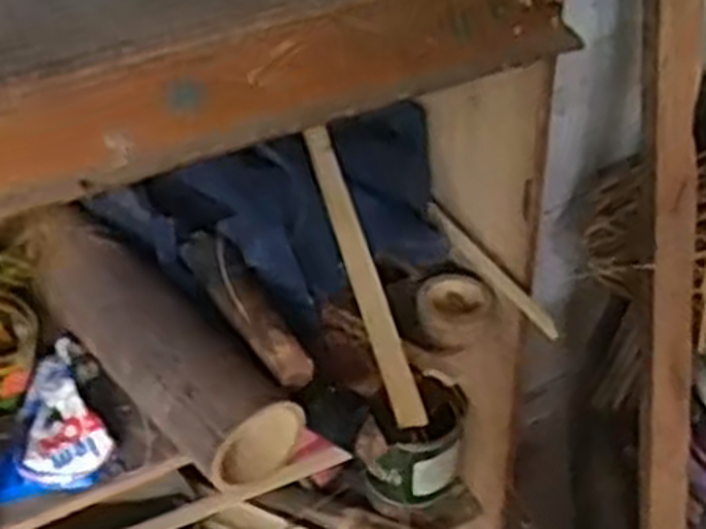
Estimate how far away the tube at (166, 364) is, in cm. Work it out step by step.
Edge pixels: (31, 218), (280, 467)
Physical size ≈ 28.4 cm
Size in pixels = sqrt((280 - 31)^2 + (467 - 218)^2) = 352 px
Focal length ≈ 1110 px
Depth = focal length * physical size / size in pixels = 1110 * 28.4 / 352 = 89.6 cm
